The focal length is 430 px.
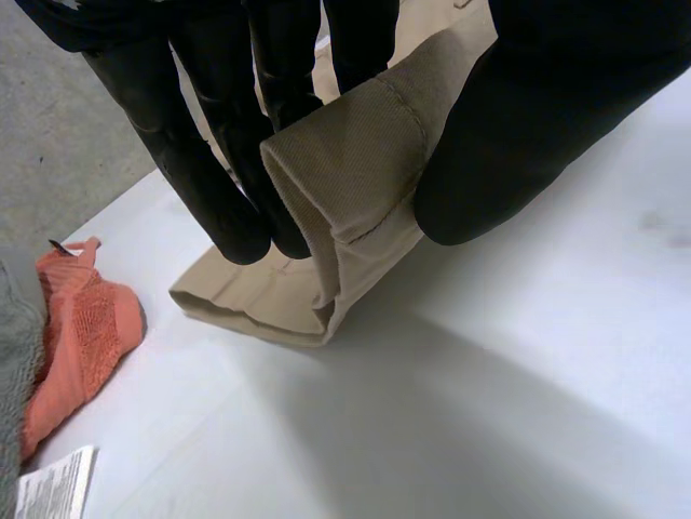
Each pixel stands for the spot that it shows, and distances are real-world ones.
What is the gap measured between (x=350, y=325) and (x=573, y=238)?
11.4 cm

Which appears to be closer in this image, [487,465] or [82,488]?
[487,465]

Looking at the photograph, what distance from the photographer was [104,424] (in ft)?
0.801

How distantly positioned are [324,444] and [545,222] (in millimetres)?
148

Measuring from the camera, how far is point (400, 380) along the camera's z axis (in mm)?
184

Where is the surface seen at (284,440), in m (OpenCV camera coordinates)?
(-0.028, 0.079, 0.188)

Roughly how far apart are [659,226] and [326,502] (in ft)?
0.598

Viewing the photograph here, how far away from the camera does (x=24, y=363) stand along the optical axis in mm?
273

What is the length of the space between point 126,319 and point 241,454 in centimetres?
15.5

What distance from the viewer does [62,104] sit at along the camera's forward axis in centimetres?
57.4

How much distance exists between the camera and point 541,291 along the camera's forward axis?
0.608 feet

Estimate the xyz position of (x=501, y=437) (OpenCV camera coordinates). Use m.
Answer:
(0.056, 0.063, 0.153)

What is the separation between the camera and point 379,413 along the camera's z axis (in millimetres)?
178

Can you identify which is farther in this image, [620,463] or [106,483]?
[106,483]

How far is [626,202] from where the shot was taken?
19.8 cm

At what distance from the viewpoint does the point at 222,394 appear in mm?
222

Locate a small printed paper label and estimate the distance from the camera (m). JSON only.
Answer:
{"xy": [53, 483], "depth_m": 0.226}

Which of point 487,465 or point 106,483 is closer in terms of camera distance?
point 487,465
